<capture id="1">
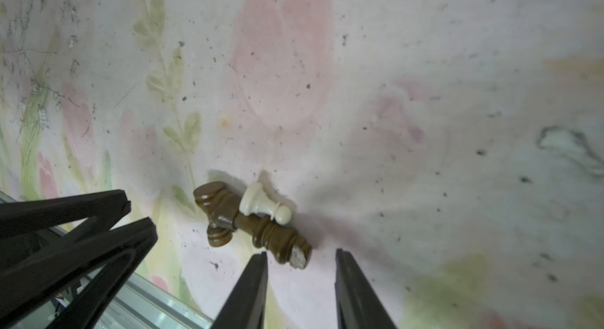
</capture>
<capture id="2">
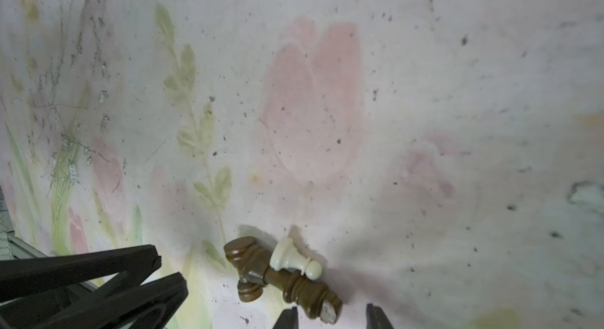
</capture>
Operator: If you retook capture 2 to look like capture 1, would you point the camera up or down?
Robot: Down
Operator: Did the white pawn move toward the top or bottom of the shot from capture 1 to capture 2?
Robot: Bottom
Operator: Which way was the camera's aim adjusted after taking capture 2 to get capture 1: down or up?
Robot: Down
